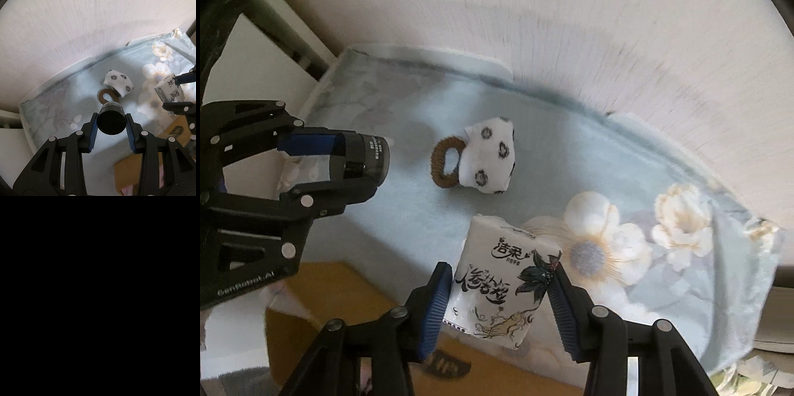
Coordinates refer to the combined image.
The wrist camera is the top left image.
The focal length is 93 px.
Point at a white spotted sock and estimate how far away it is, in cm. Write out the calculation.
Location: (119, 84)
Edge pixels: (106, 74), (131, 91)
Apparent span = √((131 - 106)² + (91 - 74)²) = 30 px
Actual span ≈ 6.9 cm
Distance from the camera = focal length · actual span / apparent span = 93 · 6.9 / 30 = 21.4 cm
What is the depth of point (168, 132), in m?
0.181
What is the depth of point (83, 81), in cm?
23.6
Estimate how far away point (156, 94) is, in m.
0.221
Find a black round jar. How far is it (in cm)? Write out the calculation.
Location: (111, 123)
Edge pixels: (97, 118), (125, 118)
Apparent span = 125 - 97 = 28 px
Actual span ≈ 3.3 cm
Distance from the camera = focal length · actual span / apparent span = 93 · 3.3 / 28 = 11.0 cm
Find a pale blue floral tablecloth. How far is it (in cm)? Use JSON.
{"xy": [59, 96], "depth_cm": 22.7}
